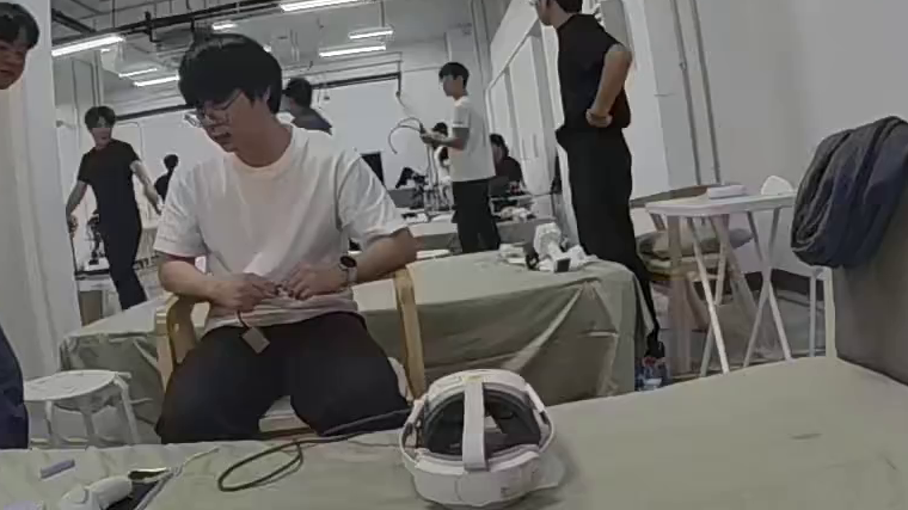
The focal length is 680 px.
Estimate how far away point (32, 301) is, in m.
3.275
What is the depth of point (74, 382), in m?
1.693
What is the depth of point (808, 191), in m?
0.994
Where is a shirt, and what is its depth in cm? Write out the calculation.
Position in the image: (261, 220)
Edge pixels: (156, 238), (380, 182)
Size in pixels = √((380 − 156)² + (238 − 182)²) = 231 px
True size ≈ 55.1 cm
Depth = focal length × true size ÷ size in pixels = 680 × 55.1 ÷ 231 = 162.2 cm
